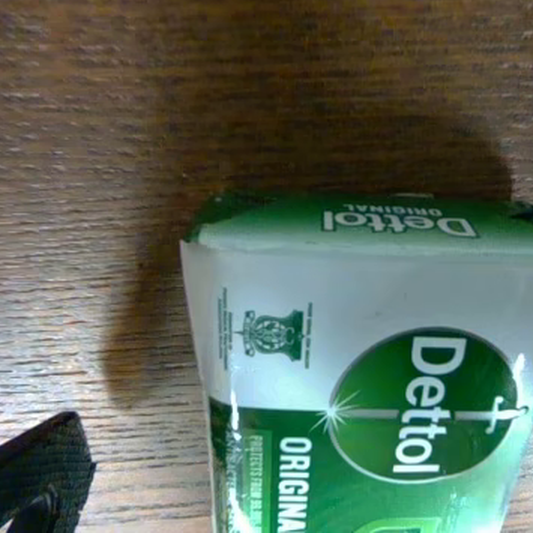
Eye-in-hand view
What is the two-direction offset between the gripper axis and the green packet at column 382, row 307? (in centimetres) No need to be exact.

1 cm right and 4 cm up, then it's aligned.

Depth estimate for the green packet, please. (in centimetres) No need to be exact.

6 cm or so.

